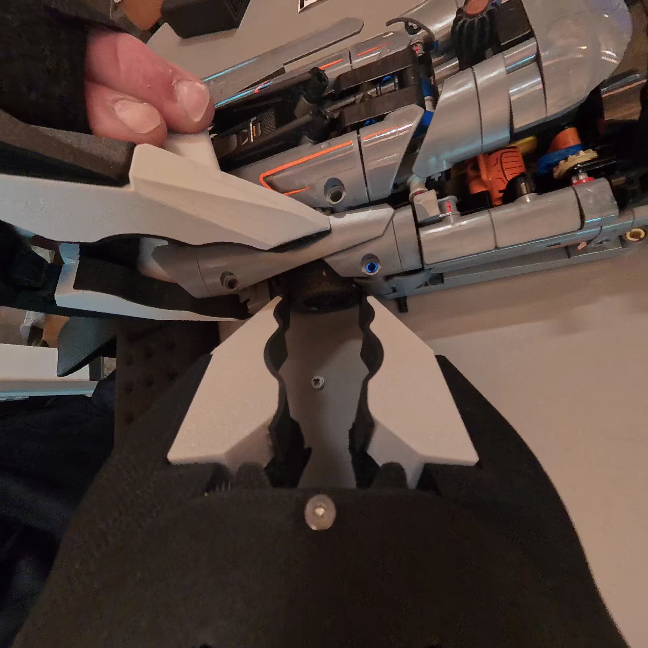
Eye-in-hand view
Operator: Find the real distance, not the image one, between the point at (591,395) and the point at (613,617).
A) 0.13 m
B) 0.08 m
C) 0.20 m
Robot: B) 0.08 m
Operator: Find the real distance, not the image one, between the point at (296,230) and the point at (100,151).
A) 0.06 m
B) 0.03 m
C) 0.11 m
D) 0.02 m
Robot: A) 0.06 m
Operator: Find the real distance, not the image one, between the point at (206,457) and the point at (566,343).
A) 0.15 m
B) 0.07 m
C) 0.11 m
D) 0.21 m
Robot: A) 0.15 m
